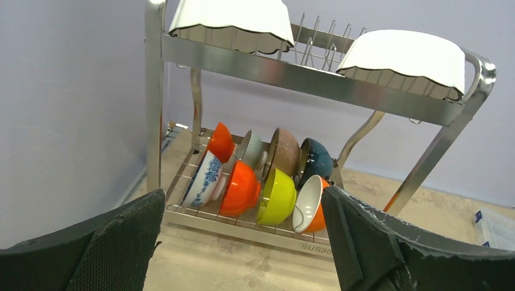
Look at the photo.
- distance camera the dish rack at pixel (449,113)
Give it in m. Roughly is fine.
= 0.31
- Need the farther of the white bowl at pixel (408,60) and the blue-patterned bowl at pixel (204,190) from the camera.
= blue-patterned bowl
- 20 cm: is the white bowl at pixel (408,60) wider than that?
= Nope
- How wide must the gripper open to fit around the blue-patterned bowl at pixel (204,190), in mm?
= 58
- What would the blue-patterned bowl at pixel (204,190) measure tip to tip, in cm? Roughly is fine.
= 9
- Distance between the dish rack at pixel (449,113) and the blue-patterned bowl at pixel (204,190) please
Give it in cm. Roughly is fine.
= 38
